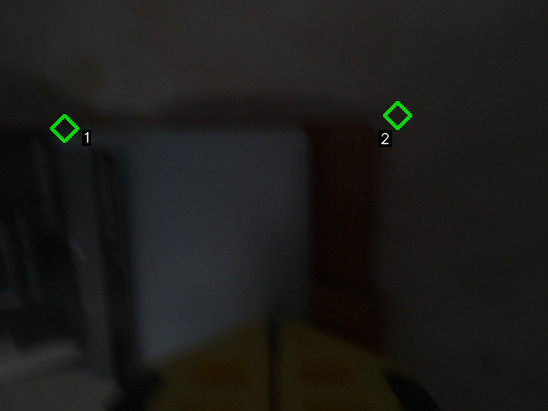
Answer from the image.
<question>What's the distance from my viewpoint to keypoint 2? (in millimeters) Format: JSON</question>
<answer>{"result_mm": 78}</answer>
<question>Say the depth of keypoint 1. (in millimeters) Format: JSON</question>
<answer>{"result_mm": 121}</answer>
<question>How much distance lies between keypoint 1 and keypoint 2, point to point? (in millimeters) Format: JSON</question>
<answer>{"result_mm": 113}</answer>
